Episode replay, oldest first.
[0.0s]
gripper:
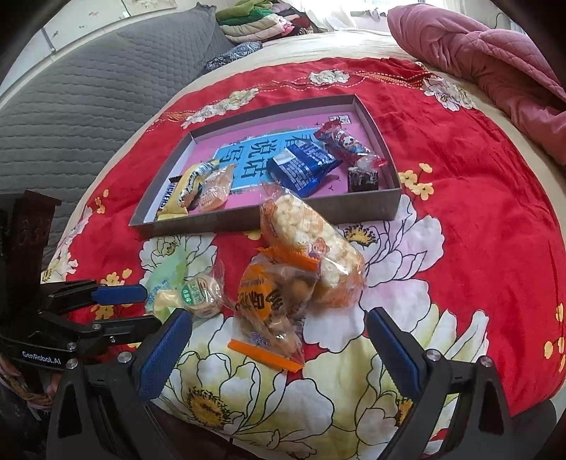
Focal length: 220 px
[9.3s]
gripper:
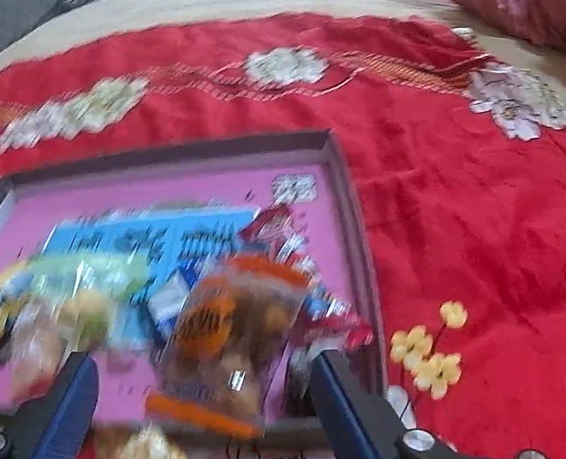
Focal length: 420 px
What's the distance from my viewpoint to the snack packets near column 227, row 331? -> Roughly 16.2 centimetres.
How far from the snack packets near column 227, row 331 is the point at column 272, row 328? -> ~1.9 centimetres
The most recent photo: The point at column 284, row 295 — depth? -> 16.7 centimetres from the camera.
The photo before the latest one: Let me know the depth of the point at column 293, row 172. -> The point at column 293, row 172 sits about 19.7 centimetres away.
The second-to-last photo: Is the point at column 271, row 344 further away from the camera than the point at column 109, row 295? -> No.
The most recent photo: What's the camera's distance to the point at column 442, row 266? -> The depth is 24.4 centimetres.
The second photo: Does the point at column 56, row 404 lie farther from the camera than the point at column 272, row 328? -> No.
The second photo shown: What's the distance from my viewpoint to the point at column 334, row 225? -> Around 28.0 centimetres.
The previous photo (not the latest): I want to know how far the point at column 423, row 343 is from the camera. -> 10.7 centimetres.
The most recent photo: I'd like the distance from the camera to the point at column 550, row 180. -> Somewhere near 30.5 centimetres.
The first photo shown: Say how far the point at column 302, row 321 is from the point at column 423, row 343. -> roughly 8.5 centimetres
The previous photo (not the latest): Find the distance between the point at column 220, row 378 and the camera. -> Depth: 13.4 centimetres.
